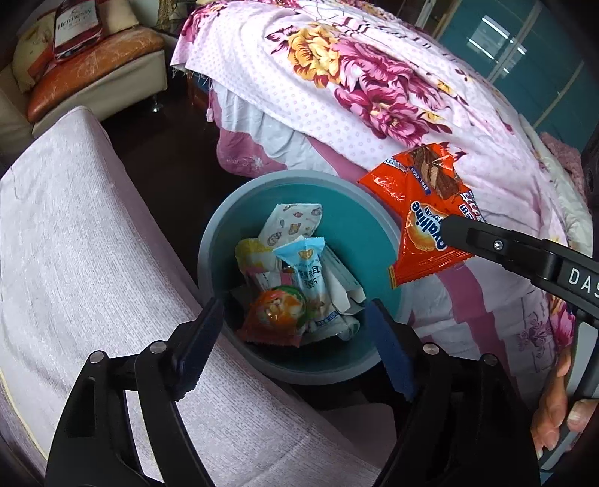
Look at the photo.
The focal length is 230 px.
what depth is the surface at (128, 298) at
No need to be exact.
0.12 metres

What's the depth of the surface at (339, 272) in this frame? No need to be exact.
0.31 metres

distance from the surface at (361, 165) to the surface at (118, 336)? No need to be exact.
0.30 metres

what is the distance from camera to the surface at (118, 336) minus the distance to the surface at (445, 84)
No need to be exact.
-0.10 metres

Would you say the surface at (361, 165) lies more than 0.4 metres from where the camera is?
no

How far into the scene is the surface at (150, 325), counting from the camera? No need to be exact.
0.12 metres

